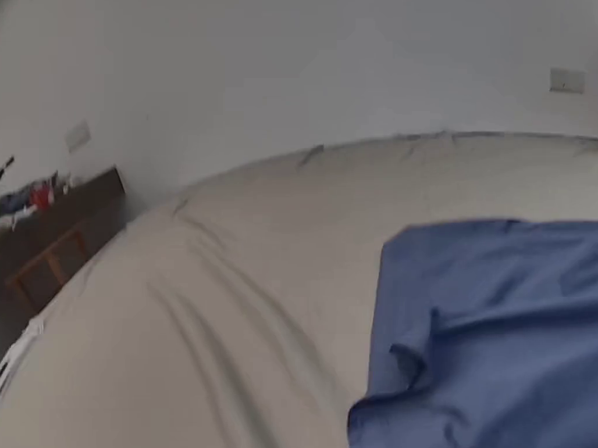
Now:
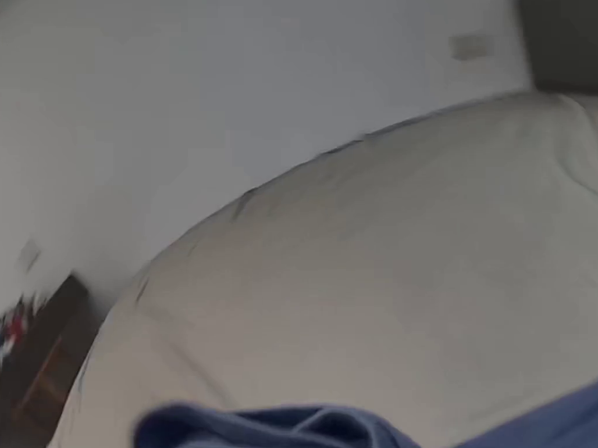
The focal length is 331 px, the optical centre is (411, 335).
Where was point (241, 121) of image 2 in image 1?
[334, 77]
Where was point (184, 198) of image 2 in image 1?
[252, 132]
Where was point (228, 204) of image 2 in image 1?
[293, 152]
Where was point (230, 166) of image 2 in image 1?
[308, 116]
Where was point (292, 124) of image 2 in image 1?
[382, 98]
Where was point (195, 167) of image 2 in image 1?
[274, 106]
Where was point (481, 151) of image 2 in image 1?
[567, 175]
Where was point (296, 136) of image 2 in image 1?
[382, 110]
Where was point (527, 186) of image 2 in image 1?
out of view
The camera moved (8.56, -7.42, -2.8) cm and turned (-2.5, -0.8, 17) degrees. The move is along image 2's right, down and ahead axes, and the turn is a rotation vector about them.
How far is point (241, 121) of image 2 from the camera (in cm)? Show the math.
Match in image 1: (334, 77)
Lens distortion: too large to triangulate
Depth by eye ~ 94.0 cm
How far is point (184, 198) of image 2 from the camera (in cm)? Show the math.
Match in image 1: (252, 132)
Lens distortion: too large to triangulate
Depth by eye ~ 103.0 cm
